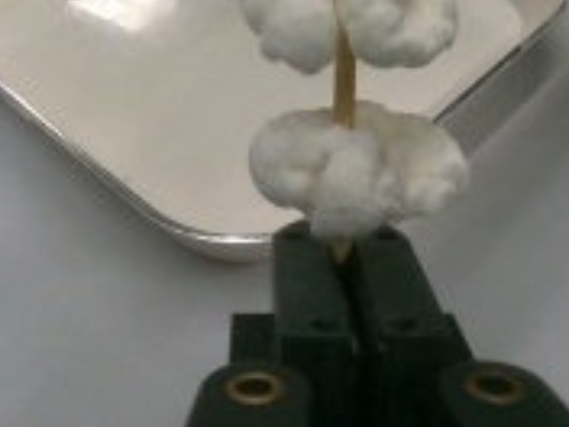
Give a pixel on a square white tray, and its distance along the optical axis in mm. It may not be in the frame, in which case answer "skip".

[111, 53], 204 millimeters

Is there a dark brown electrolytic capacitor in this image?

Nope.

